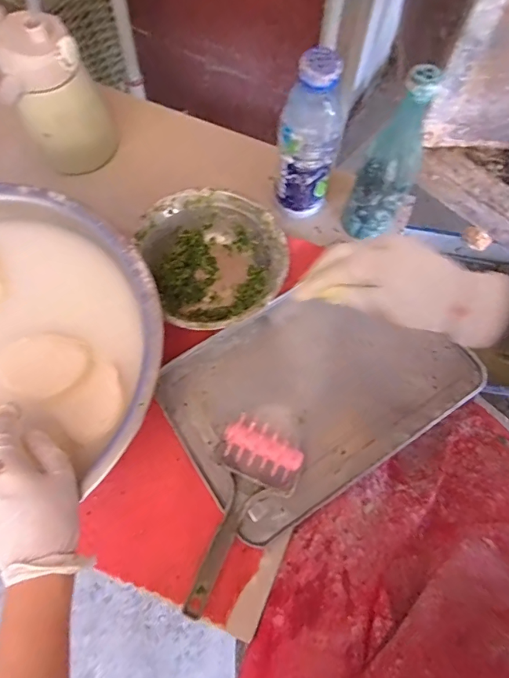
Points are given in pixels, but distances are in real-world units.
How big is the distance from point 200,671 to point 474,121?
134.9 centimetres

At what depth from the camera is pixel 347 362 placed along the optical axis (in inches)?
20.45

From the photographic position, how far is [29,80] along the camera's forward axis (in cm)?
48.4

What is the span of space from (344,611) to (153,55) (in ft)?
4.61

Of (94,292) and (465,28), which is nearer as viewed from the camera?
(465,28)

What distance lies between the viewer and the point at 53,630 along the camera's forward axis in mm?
306

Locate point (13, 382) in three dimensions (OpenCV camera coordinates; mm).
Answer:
(-250, 45, 434)

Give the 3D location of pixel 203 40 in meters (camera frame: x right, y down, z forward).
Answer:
(-0.137, -0.796, 1.118)

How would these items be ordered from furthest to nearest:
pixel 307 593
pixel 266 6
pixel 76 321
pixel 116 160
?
pixel 266 6, pixel 116 160, pixel 76 321, pixel 307 593

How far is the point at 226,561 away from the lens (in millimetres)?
436

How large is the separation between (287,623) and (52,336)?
38.5 centimetres

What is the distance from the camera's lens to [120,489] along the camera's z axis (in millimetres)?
478

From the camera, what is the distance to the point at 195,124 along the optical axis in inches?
26.18

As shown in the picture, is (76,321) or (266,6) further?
(266,6)

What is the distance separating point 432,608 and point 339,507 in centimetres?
12.0

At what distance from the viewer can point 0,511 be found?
0.32m

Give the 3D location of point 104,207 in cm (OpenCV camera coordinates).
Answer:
(-24.7, -21.6, 69.0)

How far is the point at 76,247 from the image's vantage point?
48.2cm

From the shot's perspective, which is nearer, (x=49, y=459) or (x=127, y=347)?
(x=49, y=459)

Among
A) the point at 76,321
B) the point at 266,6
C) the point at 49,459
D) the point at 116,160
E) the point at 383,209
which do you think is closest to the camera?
the point at 49,459

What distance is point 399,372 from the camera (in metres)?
0.51

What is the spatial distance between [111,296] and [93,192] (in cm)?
29.9

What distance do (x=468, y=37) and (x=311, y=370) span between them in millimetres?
364
